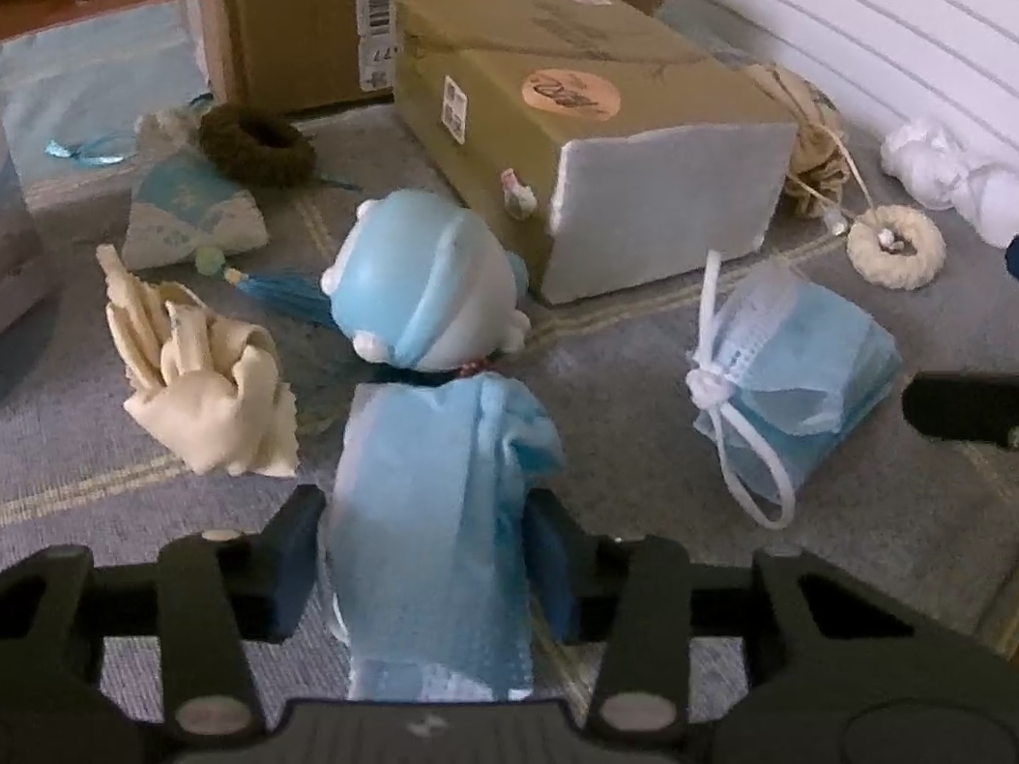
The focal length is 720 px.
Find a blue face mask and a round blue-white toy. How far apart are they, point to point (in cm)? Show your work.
Blue face mask: at (791, 366), depth: about 16.1 cm
Round blue-white toy: at (421, 287), depth: about 17.2 cm
Gap across the image: about 9.3 cm
Depth gap = 17.2 - 16.1 = 1.1 cm
Distance = sqrt(gap across the image^2 + depth gap^2) = sqrt(9.3^2 + 1.1^2) = 9.4 cm
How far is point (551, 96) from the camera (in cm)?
19.7
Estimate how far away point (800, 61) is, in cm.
38.1
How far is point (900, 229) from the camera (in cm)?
24.7
